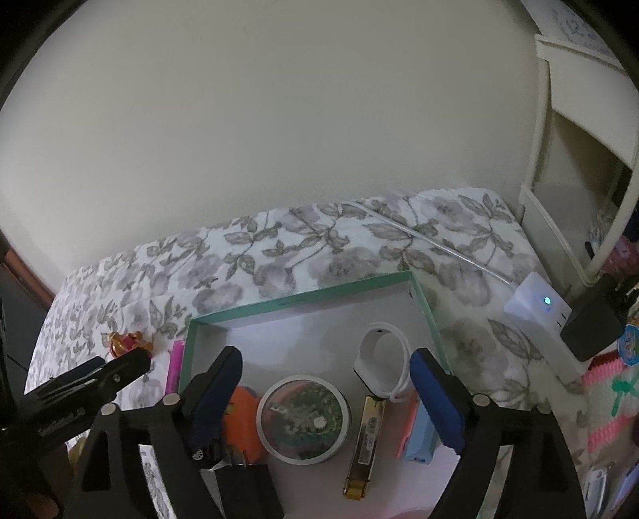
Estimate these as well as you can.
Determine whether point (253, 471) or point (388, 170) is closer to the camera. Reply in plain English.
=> Pretty sure it's point (253, 471).
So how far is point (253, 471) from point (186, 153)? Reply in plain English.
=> roughly 41.5 cm
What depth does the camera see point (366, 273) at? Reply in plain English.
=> Approximately 25.8 cm.
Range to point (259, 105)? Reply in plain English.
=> Depth: 25.9 cm.
